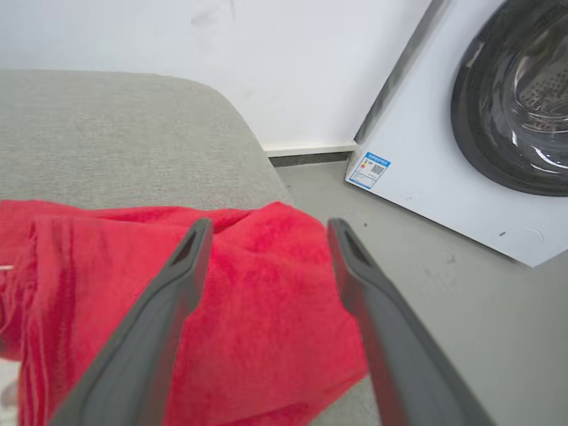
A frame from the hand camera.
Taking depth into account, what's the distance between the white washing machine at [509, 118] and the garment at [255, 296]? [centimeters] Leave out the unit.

77.0

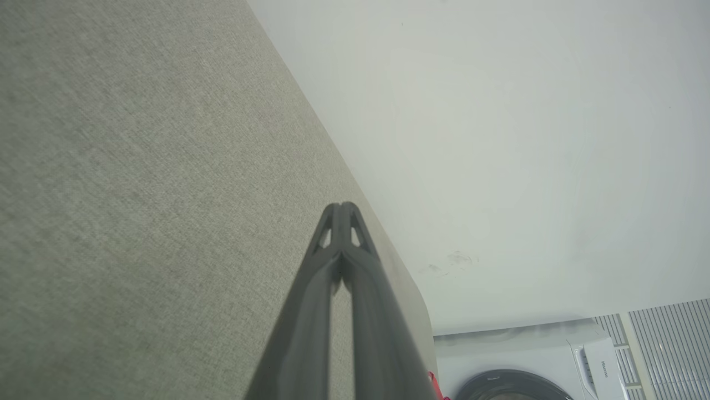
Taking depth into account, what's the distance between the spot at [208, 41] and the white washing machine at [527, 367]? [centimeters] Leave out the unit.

141.2

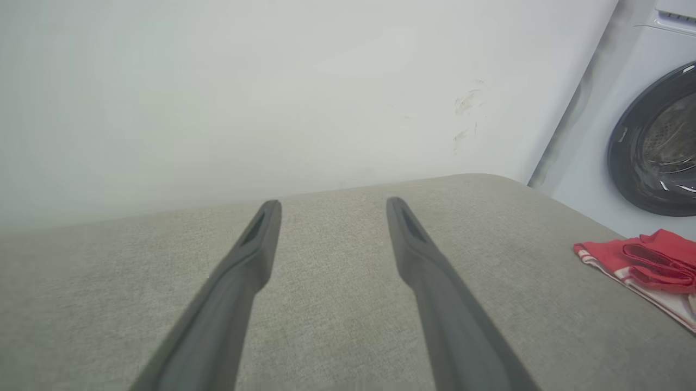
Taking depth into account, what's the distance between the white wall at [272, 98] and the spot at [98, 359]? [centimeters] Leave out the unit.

41.0

